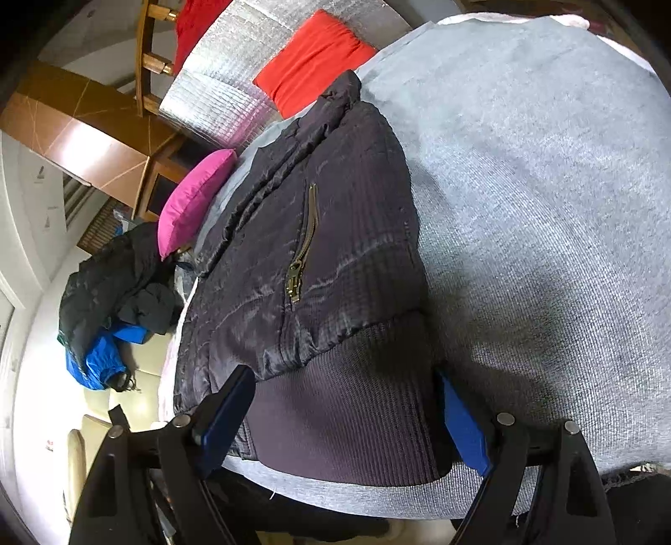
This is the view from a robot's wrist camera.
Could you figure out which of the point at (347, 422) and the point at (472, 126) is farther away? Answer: The point at (472, 126).
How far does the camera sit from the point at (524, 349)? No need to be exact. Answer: About 0.07 meters.
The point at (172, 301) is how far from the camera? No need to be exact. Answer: About 0.72 meters.
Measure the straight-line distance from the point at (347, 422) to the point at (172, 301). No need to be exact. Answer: About 0.82 meters.
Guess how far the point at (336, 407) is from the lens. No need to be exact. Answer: About 0.11 meters.
